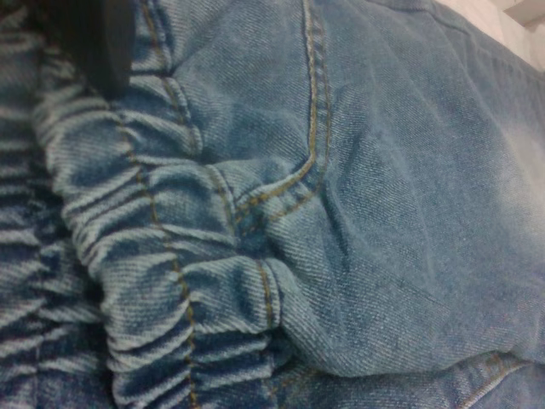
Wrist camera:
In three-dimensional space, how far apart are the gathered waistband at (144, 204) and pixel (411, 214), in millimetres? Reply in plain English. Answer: They're about 108 millimeters apart.
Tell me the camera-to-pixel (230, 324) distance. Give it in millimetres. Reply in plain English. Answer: The depth is 116 millimeters.
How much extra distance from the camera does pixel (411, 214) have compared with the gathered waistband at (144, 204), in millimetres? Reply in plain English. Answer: About 76 millimeters further away.
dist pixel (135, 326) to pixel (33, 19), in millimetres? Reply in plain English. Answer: Close to 69 millimeters.
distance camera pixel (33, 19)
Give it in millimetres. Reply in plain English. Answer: That's 111 millimeters.
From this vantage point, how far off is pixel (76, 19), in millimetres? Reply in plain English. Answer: Estimated at 88 millimeters.
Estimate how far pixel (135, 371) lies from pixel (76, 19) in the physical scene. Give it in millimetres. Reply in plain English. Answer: Roughly 65 millimeters in a straight line.
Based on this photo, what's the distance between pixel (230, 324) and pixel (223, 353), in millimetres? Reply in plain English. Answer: It comes to 6 millimeters.
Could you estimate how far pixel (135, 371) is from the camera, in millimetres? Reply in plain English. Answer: Depth: 101 millimeters.
